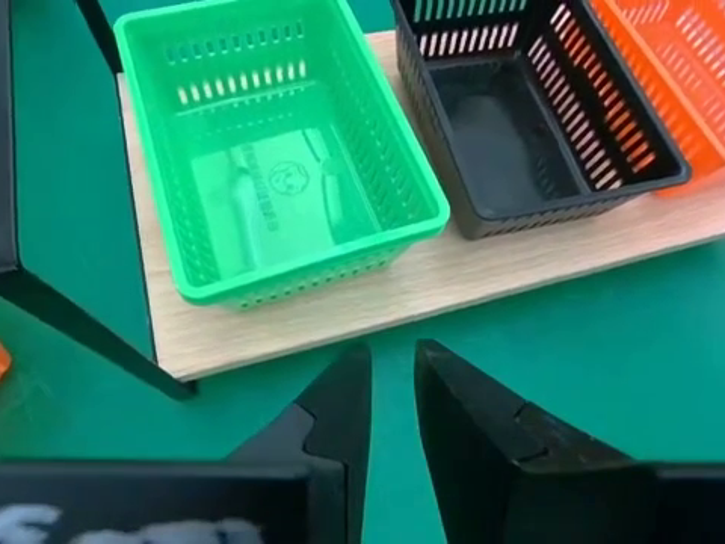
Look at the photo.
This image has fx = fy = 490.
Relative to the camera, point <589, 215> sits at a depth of 276 mm.
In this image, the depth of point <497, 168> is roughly 292 mm.
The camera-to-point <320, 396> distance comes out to 75 mm.
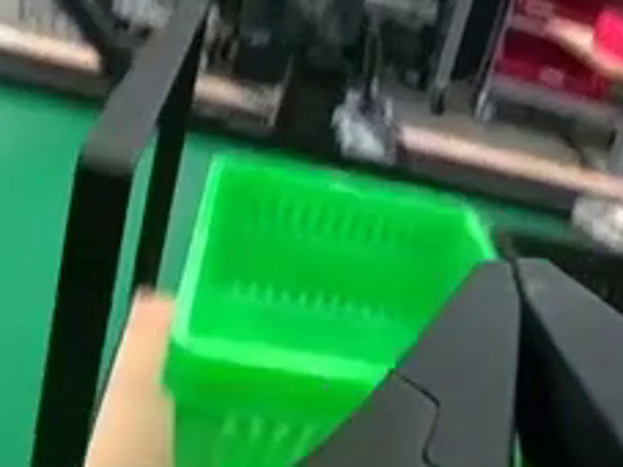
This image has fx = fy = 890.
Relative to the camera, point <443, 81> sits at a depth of 4575 mm.
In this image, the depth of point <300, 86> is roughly 754 mm.
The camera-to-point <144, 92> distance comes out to 217 mm.
